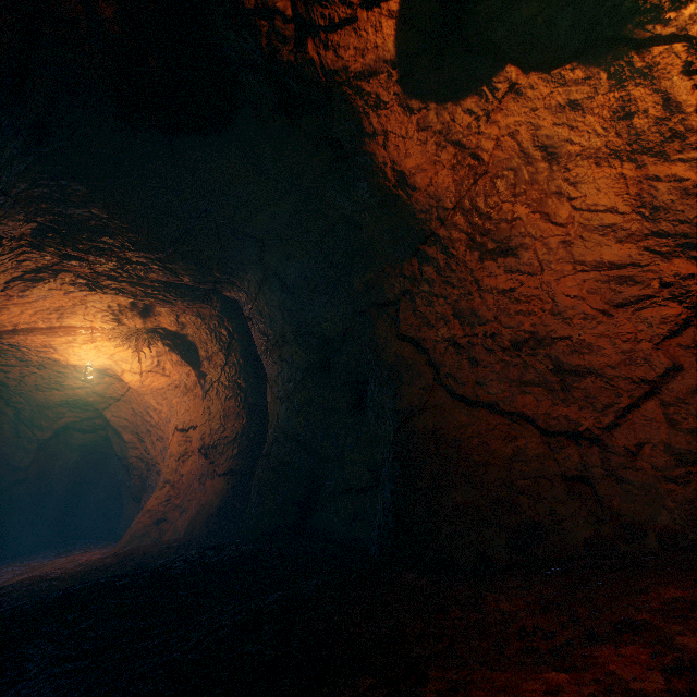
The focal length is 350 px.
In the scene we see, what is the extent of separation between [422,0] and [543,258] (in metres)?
2.57

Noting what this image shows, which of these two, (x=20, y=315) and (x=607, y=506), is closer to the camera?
(x=607, y=506)

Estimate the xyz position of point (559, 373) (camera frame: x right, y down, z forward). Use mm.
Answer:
(2115, 246, 3498)

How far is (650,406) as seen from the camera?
2.94 metres

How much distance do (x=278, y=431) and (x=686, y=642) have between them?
5314mm

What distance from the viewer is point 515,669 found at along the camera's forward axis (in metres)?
1.40

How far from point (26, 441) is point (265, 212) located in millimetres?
10622

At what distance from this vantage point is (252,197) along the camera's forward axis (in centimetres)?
526

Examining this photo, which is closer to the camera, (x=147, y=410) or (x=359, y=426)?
(x=359, y=426)

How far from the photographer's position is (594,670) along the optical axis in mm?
1268

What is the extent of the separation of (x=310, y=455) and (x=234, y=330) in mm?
3330

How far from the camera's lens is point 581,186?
3381 mm

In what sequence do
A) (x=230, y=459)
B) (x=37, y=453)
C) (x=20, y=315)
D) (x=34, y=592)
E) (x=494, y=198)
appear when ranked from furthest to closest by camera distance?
(x=37, y=453)
(x=20, y=315)
(x=230, y=459)
(x=34, y=592)
(x=494, y=198)

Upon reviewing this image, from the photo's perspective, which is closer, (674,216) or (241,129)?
(674,216)

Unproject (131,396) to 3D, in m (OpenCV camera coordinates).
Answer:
(-6.39, 1.43, 10.25)

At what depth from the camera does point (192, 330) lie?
26.0 feet

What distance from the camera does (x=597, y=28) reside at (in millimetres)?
2865

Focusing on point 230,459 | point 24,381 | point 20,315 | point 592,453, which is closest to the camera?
point 592,453

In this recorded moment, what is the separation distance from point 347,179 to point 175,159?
226 cm

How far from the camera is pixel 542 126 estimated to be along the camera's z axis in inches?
134

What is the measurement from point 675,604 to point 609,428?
1.63m

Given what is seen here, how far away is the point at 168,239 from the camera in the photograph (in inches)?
213

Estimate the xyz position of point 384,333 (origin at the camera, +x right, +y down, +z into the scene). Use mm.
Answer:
(485, -195, 4629)
